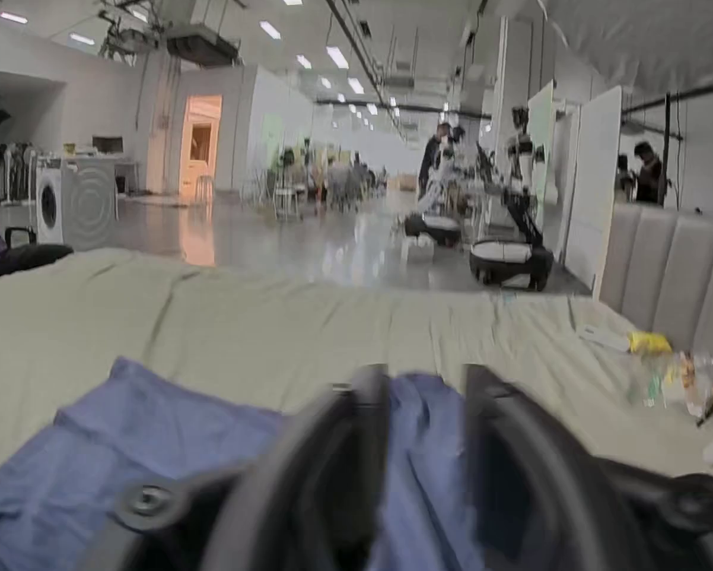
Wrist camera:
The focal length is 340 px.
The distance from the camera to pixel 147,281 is 0.94 m.
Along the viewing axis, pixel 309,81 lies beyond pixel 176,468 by 6.63 m.
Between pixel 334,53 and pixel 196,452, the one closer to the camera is pixel 196,452.
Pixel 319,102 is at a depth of 6.94 m.
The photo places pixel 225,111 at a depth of 6.44 m.
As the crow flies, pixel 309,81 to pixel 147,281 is 7.72 m.
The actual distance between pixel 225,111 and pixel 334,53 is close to 2.79 m.
